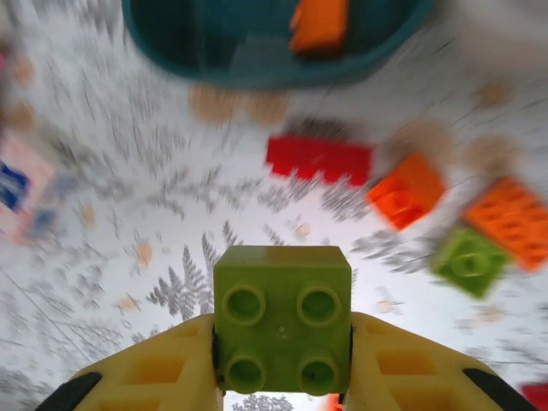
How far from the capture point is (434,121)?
0.21m

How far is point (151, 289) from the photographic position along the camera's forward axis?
0.846ft

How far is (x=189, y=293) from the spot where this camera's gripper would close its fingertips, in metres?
0.17

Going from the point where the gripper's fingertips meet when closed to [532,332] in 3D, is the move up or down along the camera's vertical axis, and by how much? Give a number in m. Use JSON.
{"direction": "down", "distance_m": 0.042}

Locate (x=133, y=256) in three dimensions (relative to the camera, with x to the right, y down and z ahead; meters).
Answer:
(-0.112, 0.040, 0.261)

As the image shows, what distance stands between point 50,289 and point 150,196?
0.406 ft

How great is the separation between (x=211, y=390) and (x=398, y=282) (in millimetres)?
187

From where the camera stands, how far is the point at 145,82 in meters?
0.26

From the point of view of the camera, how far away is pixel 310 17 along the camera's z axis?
0.20 meters

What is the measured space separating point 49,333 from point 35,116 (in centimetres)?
18.3

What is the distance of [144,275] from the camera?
259 mm

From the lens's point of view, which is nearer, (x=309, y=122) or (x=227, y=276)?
(x=227, y=276)

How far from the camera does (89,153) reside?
267 mm

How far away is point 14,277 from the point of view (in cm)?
28.7

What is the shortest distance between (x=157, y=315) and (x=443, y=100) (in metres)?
0.25

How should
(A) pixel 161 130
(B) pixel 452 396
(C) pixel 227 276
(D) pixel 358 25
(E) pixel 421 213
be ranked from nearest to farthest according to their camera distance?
(B) pixel 452 396 → (C) pixel 227 276 → (E) pixel 421 213 → (D) pixel 358 25 → (A) pixel 161 130

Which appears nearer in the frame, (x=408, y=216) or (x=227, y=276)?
(x=227, y=276)

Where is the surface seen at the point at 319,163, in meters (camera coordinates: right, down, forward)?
(0.025, -0.024, 0.196)

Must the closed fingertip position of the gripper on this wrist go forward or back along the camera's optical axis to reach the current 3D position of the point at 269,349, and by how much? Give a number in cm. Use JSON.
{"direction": "back", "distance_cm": 1.8}

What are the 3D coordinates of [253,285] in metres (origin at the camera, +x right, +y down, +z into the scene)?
(-0.005, 0.018, 0.074)

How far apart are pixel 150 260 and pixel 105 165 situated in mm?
84

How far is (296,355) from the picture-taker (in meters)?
0.07

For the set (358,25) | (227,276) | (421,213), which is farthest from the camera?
(358,25)

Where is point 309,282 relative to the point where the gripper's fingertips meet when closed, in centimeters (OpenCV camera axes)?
(0.6, -1.9, -1.9)

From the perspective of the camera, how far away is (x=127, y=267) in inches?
10.32

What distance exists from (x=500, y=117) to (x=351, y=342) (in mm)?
195

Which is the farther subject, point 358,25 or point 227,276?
point 358,25
